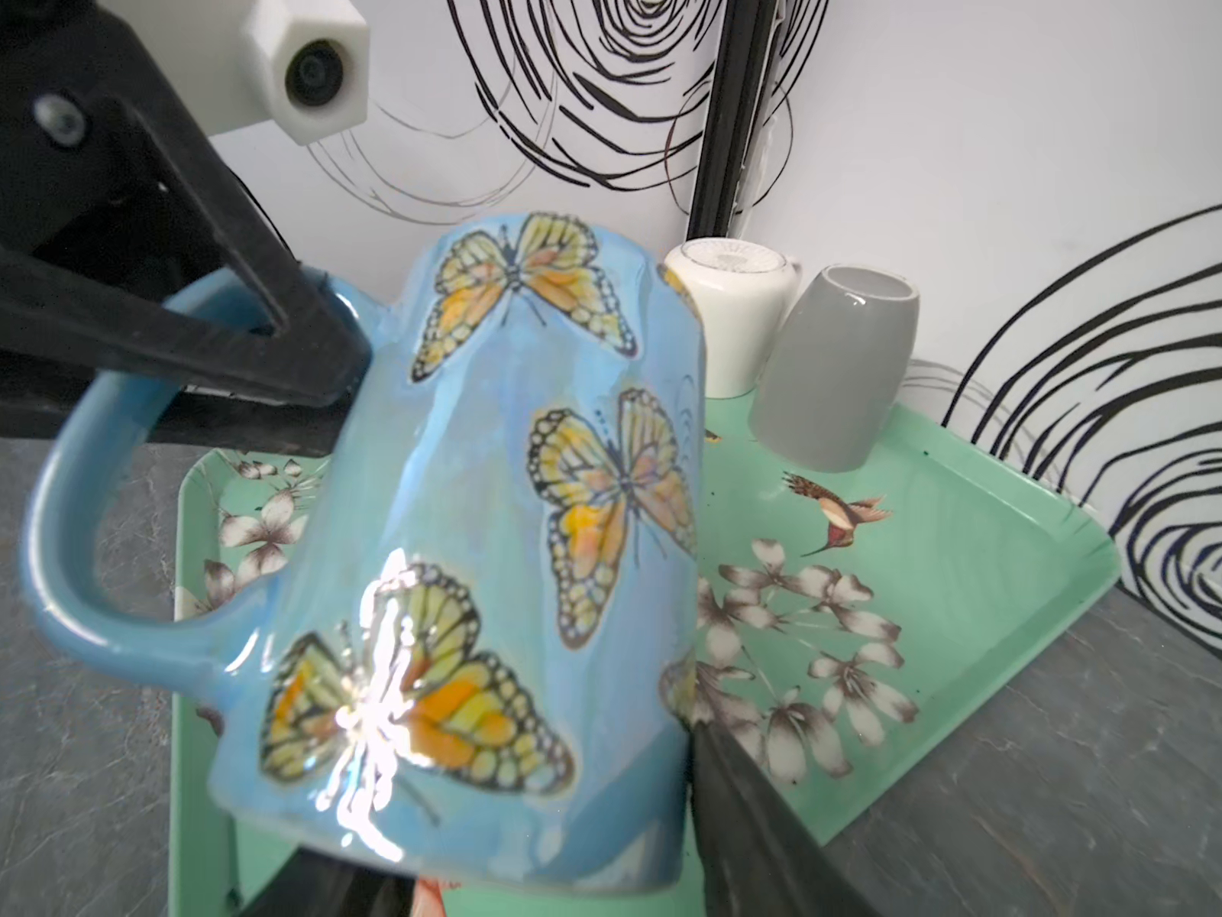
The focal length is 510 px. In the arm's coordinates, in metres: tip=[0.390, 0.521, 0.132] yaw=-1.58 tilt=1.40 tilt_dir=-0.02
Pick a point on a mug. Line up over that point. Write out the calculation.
Mug: at (431, 676)
Where the gripper would land: (550, 747)
Offset right in the image ≈ -0.017 m
Offset up in the image ≈ -0.008 m (measured parallel to the ground, though from here the point appears above the landing spot)
Image right, in the arm's axes = (cos(yaw), sin(yaw)) = (cos(-1.58), sin(-1.58)) = (-0.009, -1.000)
Image up, in the arm's axes = (-sin(yaw), cos(yaw)) = (1.000, -0.009)
Move = offset right · image right + offset up · image up = -0.017 · (-0.009, -1.000) + (-0.008) · (1.000, -0.009) = (-0.008, 0.017) m
Target = tip + move = (0.390, 0.521) + (-0.008, 0.017) = (0.382, 0.538) m
Distance to move = √((-0.008)² + 0.017²) = 0.019 m
Lined up already (within 0.02 m)? 0.019 < 0.02, so yes
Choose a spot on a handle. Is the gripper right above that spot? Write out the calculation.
Handle: at (85, 460)
Where the gripper would land: (550, 747)
Offset right in the image ≈ -0.081 m
Offset up in the image ≈ 0.025 m
Image right, in the arm's axes = (cos(yaw), sin(yaw)) = (cos(-1.58), sin(-1.58)) = (-0.009, -1.000)
Image up, in the arm's axes = (-sin(yaw), cos(yaw)) = (1.000, -0.009)
Move = offset right · image right + offset up · image up = -0.081 · (-0.009, -1.000) + 0.025 · (1.000, -0.009) = (0.026, 0.081) m
Target = tip + move = (0.390, 0.521) + (0.026, 0.081) = (0.416, 0.602) m
Distance to move = √(0.026² + 0.081²) = 0.085 m
Lined up (within 0.02 m)? 0.085 ≥ 0.02, so no
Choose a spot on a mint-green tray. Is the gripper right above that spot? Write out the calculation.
Mint-green tray: at (961, 581)
Where the gripper would land: (550, 747)
Offset right in the image ≈ 0.224 m
Offset up in the image ≈ 0.131 m
Image right, in the arm's axes = (cos(yaw), sin(yaw)) = (cos(-1.58), sin(-1.58)) = (-0.009, -1.000)
Image up, in the arm's axes = (-sin(yaw), cos(yaw)) = (1.000, -0.009)
Move = offset right · image right + offset up · image up = 0.224 · (-0.009, -1.000) + 0.131 · (1.000, -0.009) = (0.129, -0.225) m
Target = tip + move = (0.390, 0.521) + (0.129, -0.225) = (0.519, 0.296) m
Distance to move = √(0.129² + (-0.225)²) = 0.259 m
Lined up (within 0.02 m)? 0.259 ≥ 0.02, so no
